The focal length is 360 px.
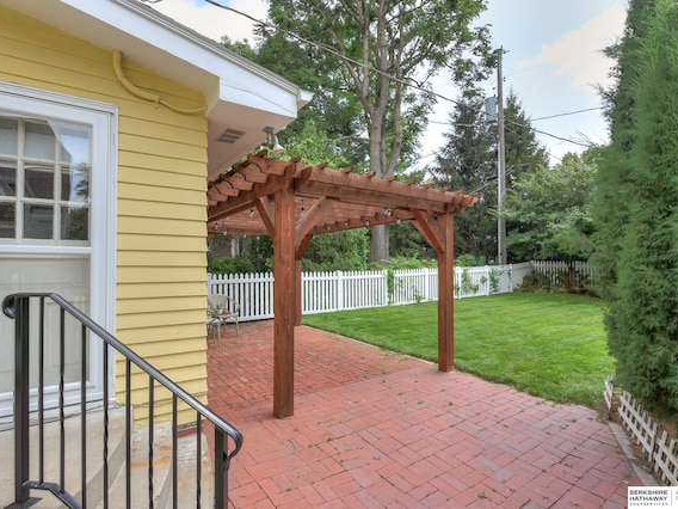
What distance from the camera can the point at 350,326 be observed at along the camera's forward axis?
789cm

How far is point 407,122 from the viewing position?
54.3ft

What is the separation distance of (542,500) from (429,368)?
273 cm

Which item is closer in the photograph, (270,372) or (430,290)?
(270,372)

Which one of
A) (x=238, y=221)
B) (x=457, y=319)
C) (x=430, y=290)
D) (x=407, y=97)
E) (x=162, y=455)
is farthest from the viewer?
(x=407, y=97)

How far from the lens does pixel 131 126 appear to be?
2.76 metres

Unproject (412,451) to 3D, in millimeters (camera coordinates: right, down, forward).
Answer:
(587, 1577, 2886)

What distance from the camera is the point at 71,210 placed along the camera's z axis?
2561 mm

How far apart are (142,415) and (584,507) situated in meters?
3.15

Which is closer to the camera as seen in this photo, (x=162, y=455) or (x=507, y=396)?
(x=162, y=455)

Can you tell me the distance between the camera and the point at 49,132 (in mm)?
2485

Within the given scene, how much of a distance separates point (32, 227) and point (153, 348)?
1206mm

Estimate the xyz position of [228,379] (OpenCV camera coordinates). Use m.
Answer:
(-1.44, 1.62, 4.62)

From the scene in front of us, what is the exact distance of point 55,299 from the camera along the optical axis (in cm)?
146

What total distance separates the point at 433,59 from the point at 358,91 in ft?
10.9

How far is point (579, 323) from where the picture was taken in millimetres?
8032

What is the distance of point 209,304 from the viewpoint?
23.8ft

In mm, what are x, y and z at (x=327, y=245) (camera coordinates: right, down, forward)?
(-364, -280, 11128)

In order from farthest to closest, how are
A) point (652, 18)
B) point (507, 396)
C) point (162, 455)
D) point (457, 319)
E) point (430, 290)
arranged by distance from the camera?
point (430, 290), point (457, 319), point (507, 396), point (652, 18), point (162, 455)

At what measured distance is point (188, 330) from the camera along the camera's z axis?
3.04 metres

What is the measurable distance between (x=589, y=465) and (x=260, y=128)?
398 centimetres

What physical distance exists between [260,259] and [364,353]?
5.39m
